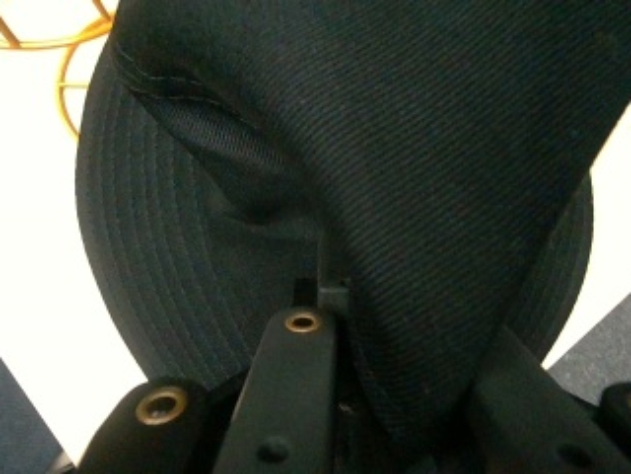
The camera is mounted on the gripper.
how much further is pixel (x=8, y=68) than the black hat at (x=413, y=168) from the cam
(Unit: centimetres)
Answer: Around 32.2 cm.
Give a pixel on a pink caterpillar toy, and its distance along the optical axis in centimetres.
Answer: Not in frame.
